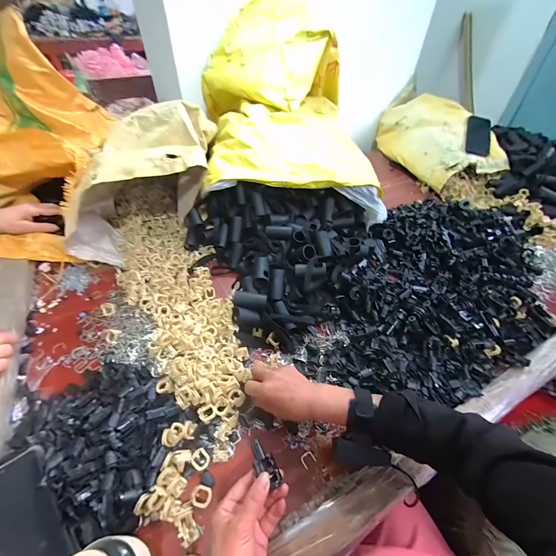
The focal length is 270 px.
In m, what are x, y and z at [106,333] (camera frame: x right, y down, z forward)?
(-0.324, 0.105, 0.503)

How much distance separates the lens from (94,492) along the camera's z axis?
0.327m

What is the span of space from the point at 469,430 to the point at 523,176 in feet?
3.018

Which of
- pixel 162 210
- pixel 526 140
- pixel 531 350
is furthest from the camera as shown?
pixel 526 140

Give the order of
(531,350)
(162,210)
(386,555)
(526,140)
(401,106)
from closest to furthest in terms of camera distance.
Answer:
(386,555), (531,350), (162,210), (526,140), (401,106)

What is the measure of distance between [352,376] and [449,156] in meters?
0.823

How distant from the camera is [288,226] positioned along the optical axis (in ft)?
1.994

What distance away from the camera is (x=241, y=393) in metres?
0.420

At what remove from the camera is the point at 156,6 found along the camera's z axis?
763 millimetres

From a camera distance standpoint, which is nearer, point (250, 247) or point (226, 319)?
point (226, 319)

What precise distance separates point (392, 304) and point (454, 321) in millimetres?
115

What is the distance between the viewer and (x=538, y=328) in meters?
0.528

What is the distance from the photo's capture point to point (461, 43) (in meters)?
1.424

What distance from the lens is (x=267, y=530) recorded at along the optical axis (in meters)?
0.299

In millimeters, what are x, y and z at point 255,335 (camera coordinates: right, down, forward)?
(-43, 111, 516)

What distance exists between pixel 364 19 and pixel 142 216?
1321 mm

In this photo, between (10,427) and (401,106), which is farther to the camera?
(401,106)

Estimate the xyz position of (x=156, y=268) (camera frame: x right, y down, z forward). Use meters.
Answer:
(-0.276, -0.022, 0.606)

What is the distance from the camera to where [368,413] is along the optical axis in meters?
0.329

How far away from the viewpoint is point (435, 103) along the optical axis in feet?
3.507

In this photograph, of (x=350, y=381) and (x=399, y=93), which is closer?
(x=350, y=381)

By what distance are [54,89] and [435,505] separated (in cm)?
128.8

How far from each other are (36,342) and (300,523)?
53.4cm
